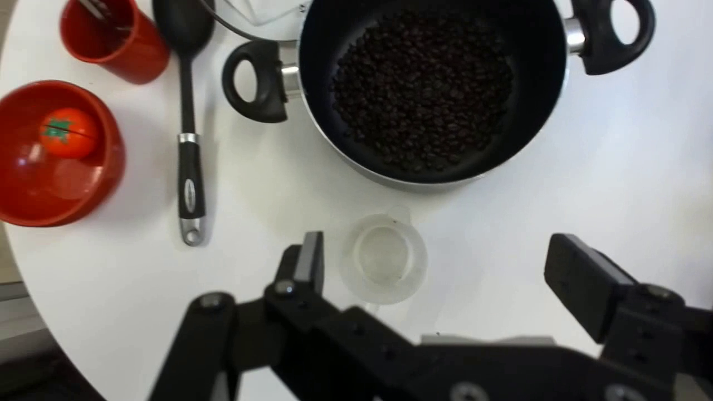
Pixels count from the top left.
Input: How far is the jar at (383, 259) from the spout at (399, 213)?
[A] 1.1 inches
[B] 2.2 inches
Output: [B] 2.2 inches
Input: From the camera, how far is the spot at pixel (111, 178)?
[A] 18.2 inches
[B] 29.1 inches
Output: [A] 18.2 inches
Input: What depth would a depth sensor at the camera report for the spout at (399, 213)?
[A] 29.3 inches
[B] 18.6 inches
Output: [B] 18.6 inches
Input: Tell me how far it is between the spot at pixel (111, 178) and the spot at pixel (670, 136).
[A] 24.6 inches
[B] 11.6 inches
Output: [A] 24.6 inches
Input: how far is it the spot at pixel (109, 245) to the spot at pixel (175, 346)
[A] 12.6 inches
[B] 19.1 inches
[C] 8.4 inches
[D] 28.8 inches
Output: [B] 19.1 inches
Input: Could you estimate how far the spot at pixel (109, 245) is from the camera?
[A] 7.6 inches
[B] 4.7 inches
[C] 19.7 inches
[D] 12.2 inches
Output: [C] 19.7 inches
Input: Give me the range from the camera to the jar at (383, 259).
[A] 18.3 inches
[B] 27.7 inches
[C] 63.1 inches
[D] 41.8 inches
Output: [A] 18.3 inches
